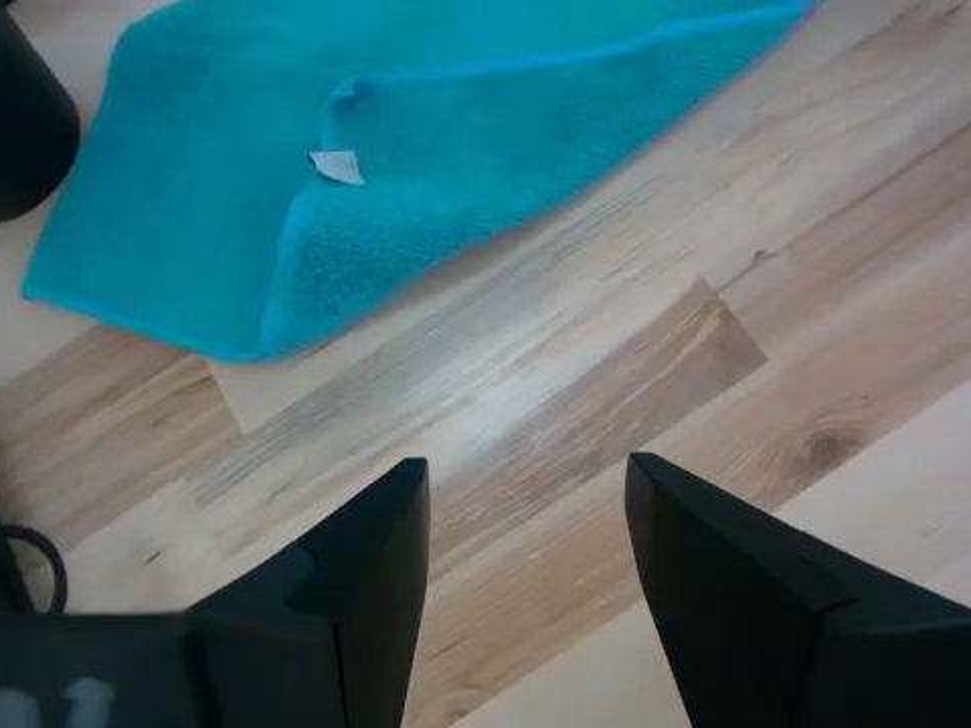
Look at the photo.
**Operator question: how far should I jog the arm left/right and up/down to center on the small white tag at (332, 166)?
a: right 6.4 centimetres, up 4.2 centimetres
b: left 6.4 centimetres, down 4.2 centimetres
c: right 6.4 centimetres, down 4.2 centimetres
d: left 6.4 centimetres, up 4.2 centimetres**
d

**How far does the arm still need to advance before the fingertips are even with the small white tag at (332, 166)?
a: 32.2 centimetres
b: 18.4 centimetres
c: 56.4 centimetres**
b

